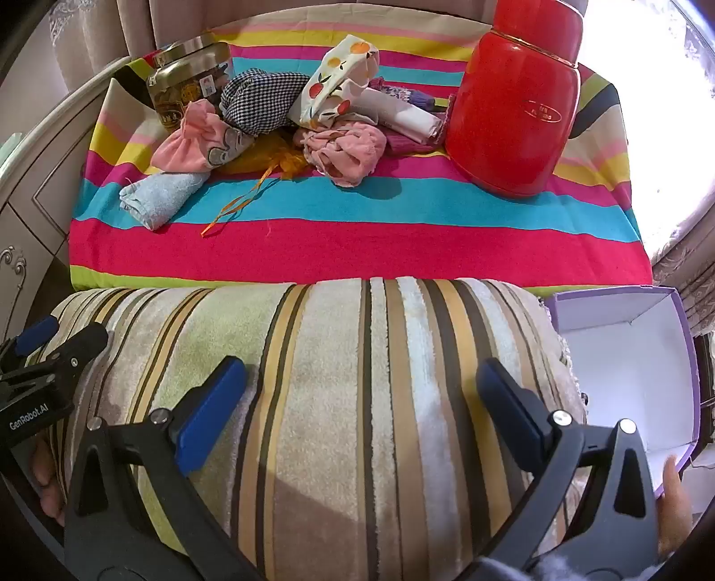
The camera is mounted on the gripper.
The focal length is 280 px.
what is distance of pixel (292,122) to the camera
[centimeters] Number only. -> 26.3
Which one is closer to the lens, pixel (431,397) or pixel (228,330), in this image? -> pixel (431,397)
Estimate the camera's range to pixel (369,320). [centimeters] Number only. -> 12.5
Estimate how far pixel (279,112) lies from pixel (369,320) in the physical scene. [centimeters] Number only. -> 24.1
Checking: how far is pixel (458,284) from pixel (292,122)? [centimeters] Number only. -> 24.4
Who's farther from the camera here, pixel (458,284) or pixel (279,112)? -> pixel (279,112)
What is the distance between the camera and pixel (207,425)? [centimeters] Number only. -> 7.1
